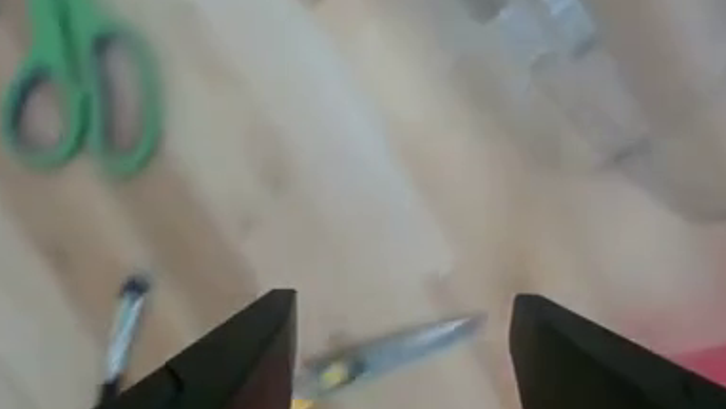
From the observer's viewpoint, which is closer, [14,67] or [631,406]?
[631,406]

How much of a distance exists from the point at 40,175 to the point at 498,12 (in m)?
0.243

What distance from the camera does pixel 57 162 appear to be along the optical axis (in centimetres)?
29.9

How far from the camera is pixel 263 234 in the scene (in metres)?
0.308

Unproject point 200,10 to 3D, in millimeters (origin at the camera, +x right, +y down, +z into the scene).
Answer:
(-80, -96, 303)

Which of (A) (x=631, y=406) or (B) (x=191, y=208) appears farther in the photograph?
(B) (x=191, y=208)

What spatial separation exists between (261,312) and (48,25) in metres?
0.265

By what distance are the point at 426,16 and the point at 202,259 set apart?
16.6 cm

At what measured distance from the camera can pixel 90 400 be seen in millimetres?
303

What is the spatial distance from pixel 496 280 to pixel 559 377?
237mm

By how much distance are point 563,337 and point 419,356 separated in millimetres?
239

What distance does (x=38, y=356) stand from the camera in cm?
30.1

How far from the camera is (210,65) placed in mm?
304

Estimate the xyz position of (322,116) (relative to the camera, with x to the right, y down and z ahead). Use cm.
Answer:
(-2.1, -4.4, 30.9)

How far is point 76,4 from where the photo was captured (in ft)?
0.978

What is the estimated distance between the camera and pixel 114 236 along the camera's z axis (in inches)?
11.90

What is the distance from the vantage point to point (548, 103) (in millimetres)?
318

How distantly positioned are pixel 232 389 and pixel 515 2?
0.953ft

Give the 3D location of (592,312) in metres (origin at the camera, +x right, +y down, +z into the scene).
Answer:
(0.119, 0.057, 0.323)

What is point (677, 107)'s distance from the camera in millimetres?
323
